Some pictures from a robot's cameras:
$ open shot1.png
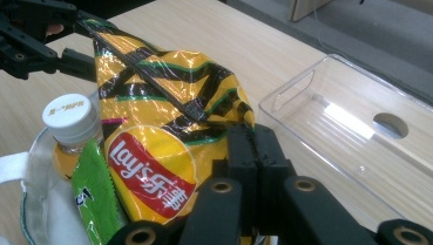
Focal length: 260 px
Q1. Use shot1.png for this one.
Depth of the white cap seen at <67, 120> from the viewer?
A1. 15.8 centimeters

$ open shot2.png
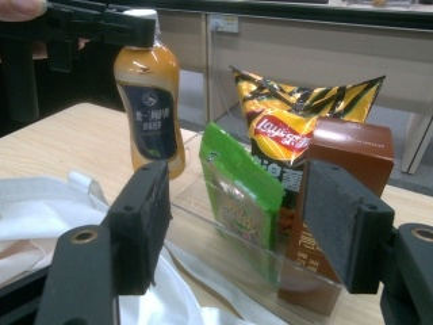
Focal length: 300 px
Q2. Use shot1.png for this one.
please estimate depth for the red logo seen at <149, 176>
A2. 13.5 centimeters

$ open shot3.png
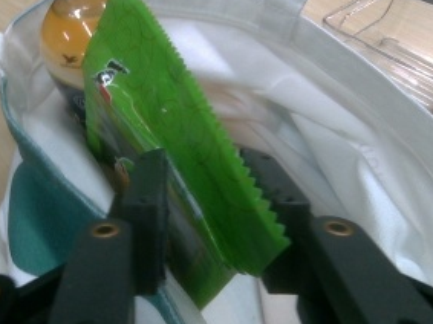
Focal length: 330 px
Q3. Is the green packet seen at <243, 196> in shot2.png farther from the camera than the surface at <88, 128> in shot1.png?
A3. Yes

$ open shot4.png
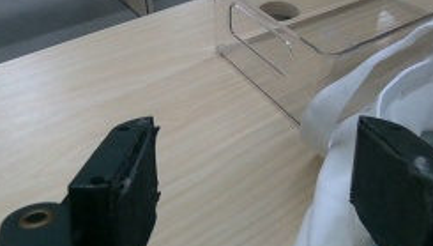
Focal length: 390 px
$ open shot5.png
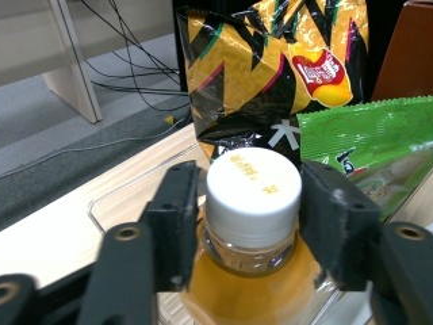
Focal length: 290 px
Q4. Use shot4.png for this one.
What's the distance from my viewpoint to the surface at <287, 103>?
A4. 31.8 centimeters

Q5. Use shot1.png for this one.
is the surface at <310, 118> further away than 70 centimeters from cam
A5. No

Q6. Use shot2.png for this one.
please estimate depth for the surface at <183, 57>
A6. 179.8 centimeters

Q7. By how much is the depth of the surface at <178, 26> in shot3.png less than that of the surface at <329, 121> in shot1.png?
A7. 13.5 centimeters

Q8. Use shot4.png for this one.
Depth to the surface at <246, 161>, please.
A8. 28.9 centimeters

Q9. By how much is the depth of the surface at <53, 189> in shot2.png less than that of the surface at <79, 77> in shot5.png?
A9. 107.8 centimeters

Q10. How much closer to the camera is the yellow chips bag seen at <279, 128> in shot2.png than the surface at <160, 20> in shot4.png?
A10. 15.1 centimeters

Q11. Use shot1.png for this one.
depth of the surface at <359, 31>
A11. 166.9 centimeters

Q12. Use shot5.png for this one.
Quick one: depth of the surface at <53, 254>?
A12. 26.6 centimeters

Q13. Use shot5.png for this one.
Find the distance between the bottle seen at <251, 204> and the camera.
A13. 7.2 centimeters

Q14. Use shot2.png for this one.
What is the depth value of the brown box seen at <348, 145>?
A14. 19.5 centimeters

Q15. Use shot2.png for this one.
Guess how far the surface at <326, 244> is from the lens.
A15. 9.1 centimeters

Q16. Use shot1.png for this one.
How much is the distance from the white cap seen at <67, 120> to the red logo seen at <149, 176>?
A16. 6.8 centimeters

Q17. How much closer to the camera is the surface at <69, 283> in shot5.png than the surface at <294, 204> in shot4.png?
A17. 19.7 centimeters

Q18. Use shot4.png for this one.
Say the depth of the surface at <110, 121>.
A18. 32.3 centimeters

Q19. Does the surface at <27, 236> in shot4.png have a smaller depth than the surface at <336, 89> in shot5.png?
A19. Yes

